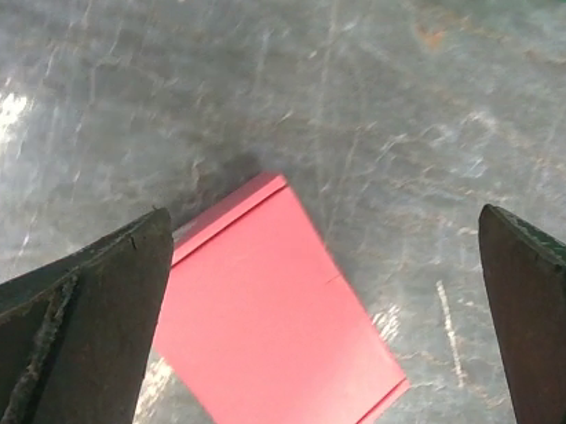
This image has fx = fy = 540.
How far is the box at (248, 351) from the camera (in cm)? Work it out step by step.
True size: about 8.0 cm
Edge pixels: (191, 390), (348, 283)
Size in pixels = sqrt((348 - 191)^2 + (390 - 283)^2) = 190 px
Depth = focal length * true size / size in pixels = 540 * 8.0 / 190 = 22.7 cm
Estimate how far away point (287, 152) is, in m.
0.257
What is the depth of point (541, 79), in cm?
31.8
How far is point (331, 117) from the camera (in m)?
0.264
